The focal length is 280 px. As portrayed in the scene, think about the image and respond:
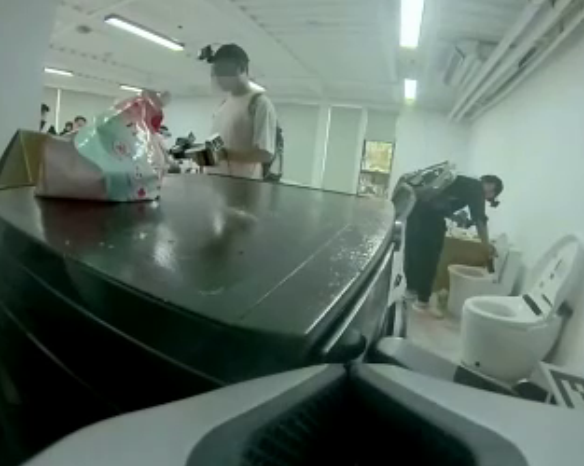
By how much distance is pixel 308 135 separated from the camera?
520.0 cm

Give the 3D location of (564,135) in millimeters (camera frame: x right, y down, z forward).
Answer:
(2454, -919, 1784)

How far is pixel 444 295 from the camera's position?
2629mm

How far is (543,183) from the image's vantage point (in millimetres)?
2119

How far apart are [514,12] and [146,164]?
304.2 centimetres

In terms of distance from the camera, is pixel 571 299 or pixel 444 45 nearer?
pixel 571 299

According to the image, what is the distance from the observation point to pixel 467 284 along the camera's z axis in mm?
2362

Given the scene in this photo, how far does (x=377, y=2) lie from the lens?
2202 millimetres

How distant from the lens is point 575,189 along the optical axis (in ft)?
5.116

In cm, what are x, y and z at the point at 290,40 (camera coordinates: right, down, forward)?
(-10.9, -270.6, 354.4)

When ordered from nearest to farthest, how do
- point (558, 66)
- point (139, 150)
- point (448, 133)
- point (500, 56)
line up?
point (139, 150) → point (558, 66) → point (500, 56) → point (448, 133)

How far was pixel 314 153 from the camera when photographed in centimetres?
520.5

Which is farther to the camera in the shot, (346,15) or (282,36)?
(282,36)

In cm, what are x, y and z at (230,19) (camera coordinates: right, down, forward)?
(-86.1, -264.8, 307.3)

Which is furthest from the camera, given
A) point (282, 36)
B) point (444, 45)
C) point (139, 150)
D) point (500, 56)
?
point (282, 36)

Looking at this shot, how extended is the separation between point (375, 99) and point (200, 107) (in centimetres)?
333.6

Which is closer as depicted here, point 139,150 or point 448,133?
point 139,150

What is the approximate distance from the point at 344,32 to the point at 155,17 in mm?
2526

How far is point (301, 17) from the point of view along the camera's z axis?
284.9 centimetres

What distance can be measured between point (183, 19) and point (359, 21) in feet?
7.520

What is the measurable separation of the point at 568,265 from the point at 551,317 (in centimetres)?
42.8

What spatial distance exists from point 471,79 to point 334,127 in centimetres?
257.5

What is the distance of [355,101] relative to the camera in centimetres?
482.2
